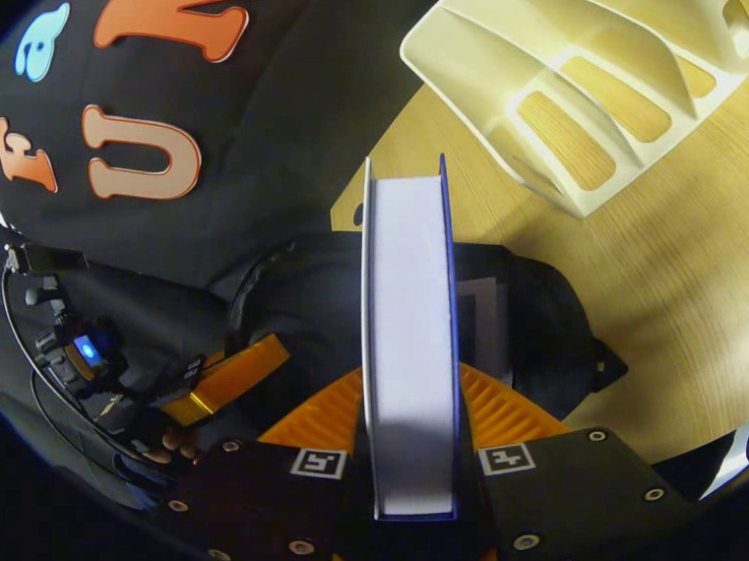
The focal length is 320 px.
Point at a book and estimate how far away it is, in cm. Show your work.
Pixel: (408, 340)
Edges: (361, 341), (457, 337)
Apparent size = sqrt((457 - 361)**2 + (341 - 337)**2) = 96 px
True size ~ 3.5 cm
Depth = focal length * true size / apparent size = 320 * 3.5 / 96 = 11.7 cm
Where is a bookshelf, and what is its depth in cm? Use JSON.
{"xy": [587, 42], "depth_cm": 27.4}
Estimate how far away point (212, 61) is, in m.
0.376
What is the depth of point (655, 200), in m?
0.216
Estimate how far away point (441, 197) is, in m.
0.129
